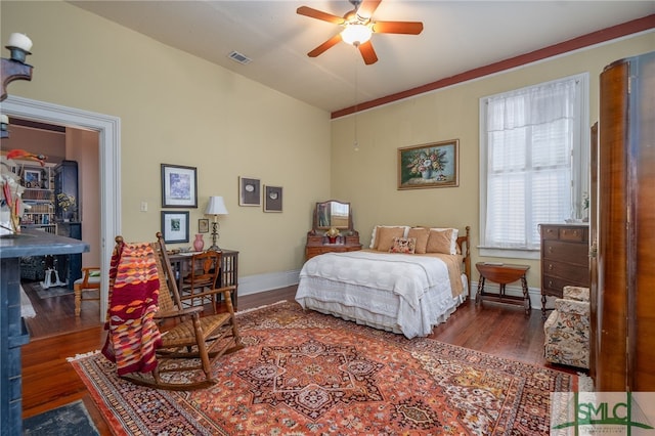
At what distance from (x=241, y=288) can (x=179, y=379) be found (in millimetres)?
2385

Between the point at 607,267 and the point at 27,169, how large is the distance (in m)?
9.08

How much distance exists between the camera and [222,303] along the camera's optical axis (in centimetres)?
409

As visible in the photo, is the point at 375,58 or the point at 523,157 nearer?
the point at 375,58

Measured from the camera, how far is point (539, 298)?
3.87 m

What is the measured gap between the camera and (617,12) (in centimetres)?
314

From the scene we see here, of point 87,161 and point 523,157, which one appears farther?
point 87,161

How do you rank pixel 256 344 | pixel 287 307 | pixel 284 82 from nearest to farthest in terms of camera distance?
pixel 256 344 < pixel 287 307 < pixel 284 82

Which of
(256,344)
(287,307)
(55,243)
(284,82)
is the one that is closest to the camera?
(55,243)

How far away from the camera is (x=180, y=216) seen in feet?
12.9

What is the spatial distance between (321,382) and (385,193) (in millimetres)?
3821

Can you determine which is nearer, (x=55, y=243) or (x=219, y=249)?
(x=55, y=243)

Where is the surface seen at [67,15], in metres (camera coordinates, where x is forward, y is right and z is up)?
(3.02, -2.62, 2.03)

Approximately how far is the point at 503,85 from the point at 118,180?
5060 mm

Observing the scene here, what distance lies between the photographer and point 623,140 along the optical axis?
1.14 m

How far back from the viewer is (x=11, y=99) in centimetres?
271

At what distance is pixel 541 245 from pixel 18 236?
435 cm

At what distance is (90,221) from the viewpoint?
5.50 meters

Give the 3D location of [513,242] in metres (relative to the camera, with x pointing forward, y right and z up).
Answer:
(4.08, 2.52, -0.33)

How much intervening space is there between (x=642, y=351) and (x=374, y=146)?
4.81 m

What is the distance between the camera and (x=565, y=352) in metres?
2.31

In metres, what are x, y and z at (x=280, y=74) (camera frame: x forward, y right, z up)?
(4.52, -0.70, 2.16)

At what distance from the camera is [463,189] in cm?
454
